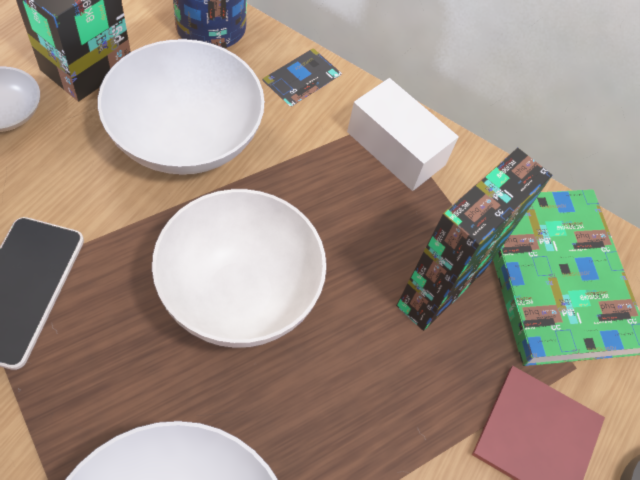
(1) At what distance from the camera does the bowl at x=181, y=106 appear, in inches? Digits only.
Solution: 31.2
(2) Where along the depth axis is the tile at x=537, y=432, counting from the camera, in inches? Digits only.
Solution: 25.3
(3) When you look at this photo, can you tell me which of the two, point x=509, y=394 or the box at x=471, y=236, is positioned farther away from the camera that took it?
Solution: point x=509, y=394
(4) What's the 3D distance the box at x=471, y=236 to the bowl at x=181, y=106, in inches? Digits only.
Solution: 16.0
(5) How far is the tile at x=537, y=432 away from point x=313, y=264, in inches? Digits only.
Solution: 10.3
